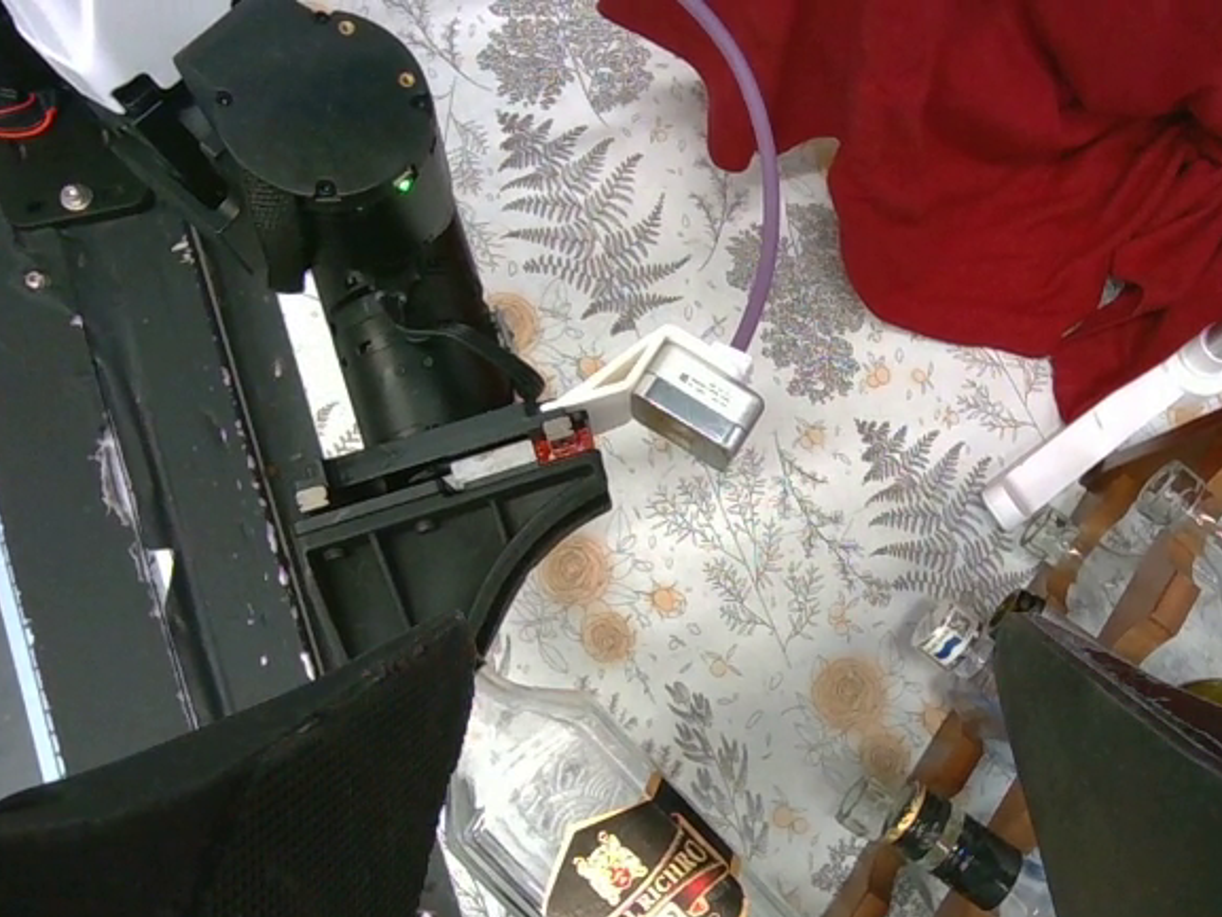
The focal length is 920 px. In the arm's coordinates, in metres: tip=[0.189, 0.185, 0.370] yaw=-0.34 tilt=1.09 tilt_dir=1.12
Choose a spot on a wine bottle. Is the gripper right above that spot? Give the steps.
Wine bottle: pixel (587, 846)
Where the gripper would land: (615, 688)
Error right in the picture ≈ -0.019 m
Error up in the picture ≈ -0.055 m
Picture right, in the arm's axes = (cos(yaw), sin(yaw)) = (cos(-0.34), sin(-0.34)) = (0.943, -0.333)
Picture up, in the arm's axes = (-sin(yaw), cos(yaw)) = (0.333, 0.943)
Move = error right × picture right + error up × picture up = -0.019 × (0.943, -0.333) + (-0.055) × (0.333, 0.943) = (-0.036, -0.046) m
Target = tip + move = (0.189, 0.185) + (-0.036, -0.046) = (0.153, 0.139) m
Length of the move = √((-0.036)² + (-0.046)²) = 0.058 m
Lined up (within 0.02 m)? 0.058 ≥ 0.02, so no
